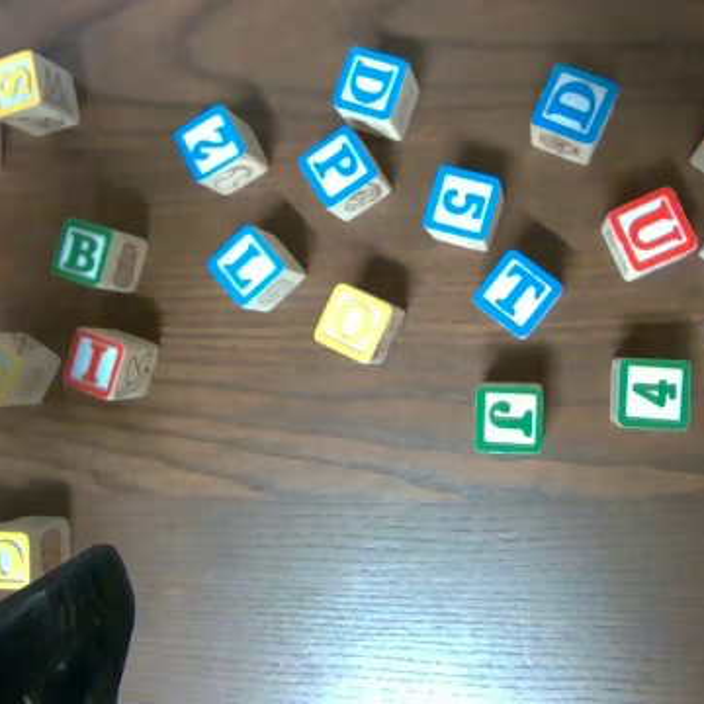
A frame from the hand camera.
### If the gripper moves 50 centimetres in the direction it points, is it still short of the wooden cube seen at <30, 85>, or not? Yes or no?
no

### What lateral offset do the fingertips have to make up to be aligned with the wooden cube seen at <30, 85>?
20.9 centimetres to the left

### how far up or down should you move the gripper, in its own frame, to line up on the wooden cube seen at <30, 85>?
6.1 centimetres up

